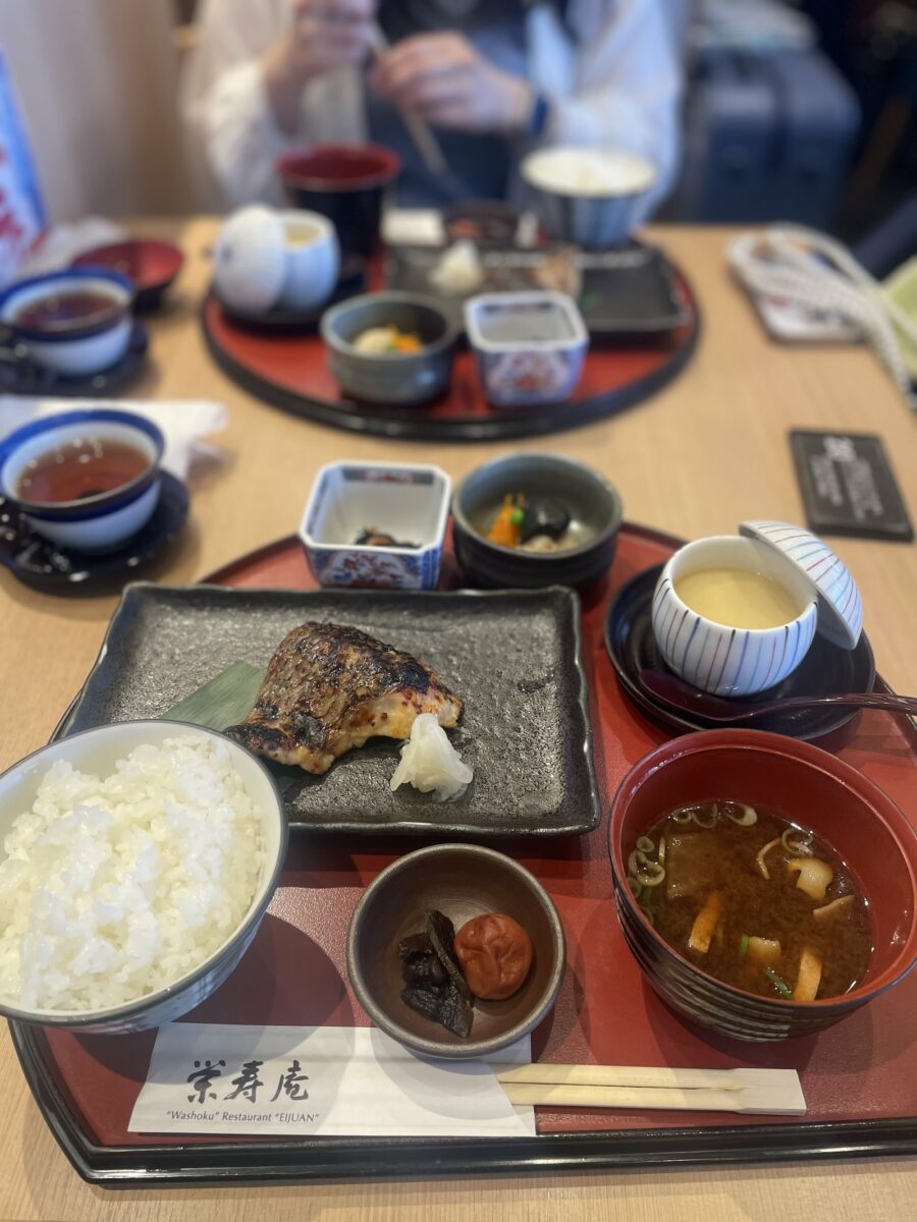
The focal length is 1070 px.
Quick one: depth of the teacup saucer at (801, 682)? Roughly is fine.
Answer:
about 51 cm
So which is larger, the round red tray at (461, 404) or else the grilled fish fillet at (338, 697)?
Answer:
the round red tray
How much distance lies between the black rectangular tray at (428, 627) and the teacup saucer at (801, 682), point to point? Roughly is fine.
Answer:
about 18 cm
